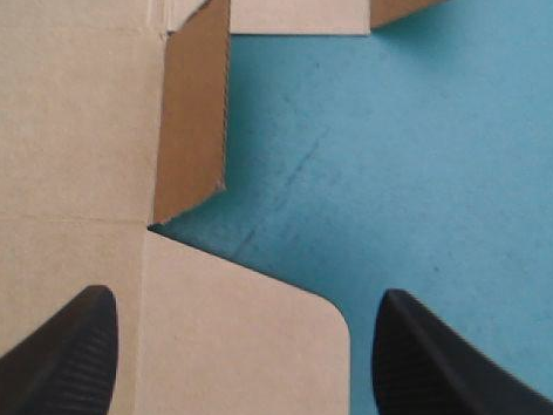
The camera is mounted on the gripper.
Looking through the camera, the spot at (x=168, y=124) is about 28 centimetres away.
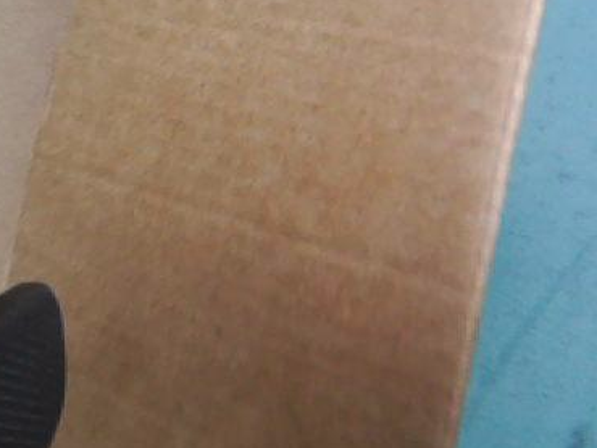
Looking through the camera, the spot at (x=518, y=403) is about 24 centimetres away.
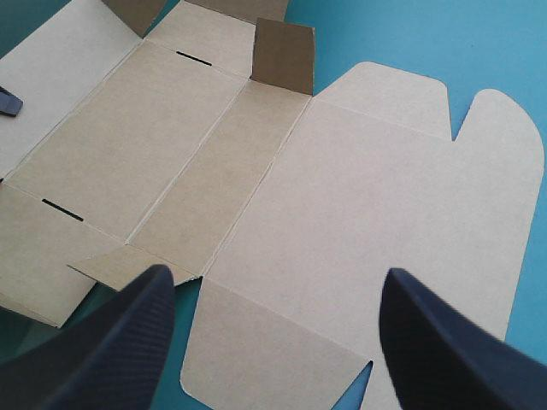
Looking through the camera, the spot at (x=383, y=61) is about 59 centimetres away.
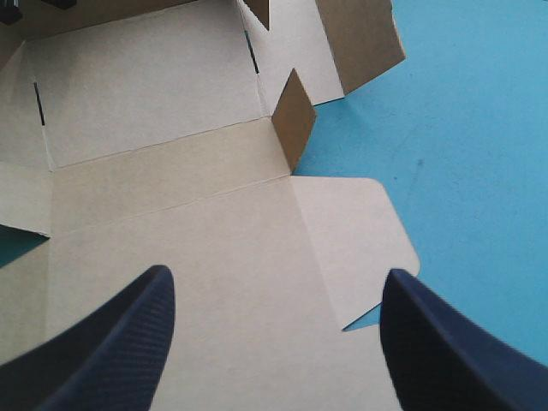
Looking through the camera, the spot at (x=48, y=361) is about 7 centimetres away.
